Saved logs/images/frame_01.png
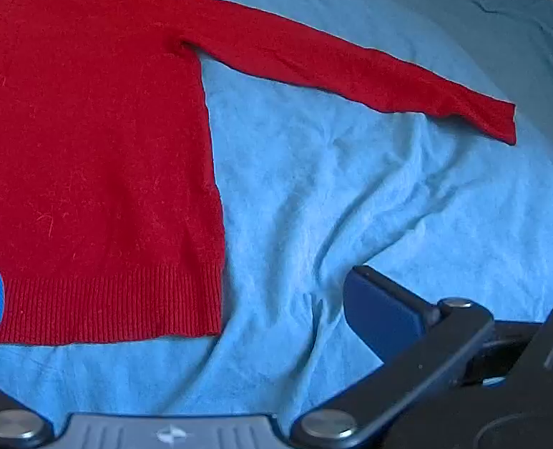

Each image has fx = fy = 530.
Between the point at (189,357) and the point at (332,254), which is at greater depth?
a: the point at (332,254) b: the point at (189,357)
a
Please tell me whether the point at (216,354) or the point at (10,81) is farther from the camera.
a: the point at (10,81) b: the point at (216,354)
a
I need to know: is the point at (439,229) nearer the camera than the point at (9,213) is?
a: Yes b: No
b
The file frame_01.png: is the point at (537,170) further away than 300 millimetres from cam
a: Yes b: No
a
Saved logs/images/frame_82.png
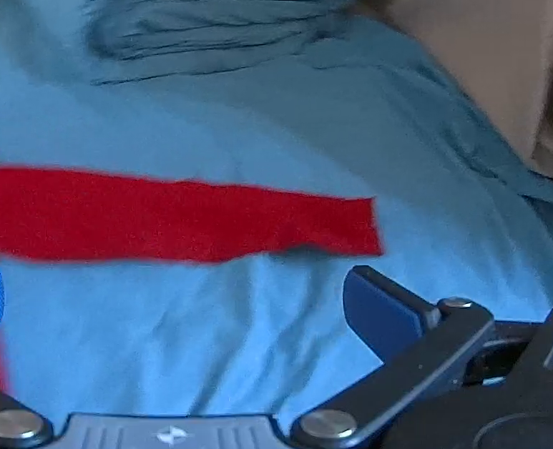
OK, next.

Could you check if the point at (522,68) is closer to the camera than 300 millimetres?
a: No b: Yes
a
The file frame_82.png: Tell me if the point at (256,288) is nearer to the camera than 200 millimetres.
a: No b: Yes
a
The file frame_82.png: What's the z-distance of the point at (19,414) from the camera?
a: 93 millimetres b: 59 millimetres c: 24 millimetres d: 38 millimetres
b
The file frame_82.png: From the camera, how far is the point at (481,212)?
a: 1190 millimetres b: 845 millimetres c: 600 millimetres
c
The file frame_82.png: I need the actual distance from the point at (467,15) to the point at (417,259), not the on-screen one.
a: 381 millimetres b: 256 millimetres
a
